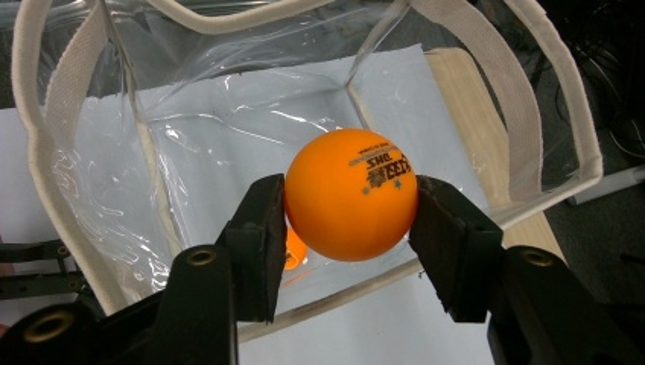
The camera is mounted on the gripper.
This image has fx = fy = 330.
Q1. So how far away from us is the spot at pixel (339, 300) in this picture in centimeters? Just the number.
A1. 12.6

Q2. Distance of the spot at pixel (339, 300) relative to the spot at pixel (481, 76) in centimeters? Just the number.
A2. 47.5

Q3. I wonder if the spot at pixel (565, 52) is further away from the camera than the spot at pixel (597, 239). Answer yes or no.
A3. No.

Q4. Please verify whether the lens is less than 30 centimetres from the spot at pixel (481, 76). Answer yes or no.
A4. No.

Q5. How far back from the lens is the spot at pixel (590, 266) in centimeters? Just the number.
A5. 118.0

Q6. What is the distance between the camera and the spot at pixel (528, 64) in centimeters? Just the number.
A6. 136.3

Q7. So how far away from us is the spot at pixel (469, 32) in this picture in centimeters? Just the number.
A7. 24.7

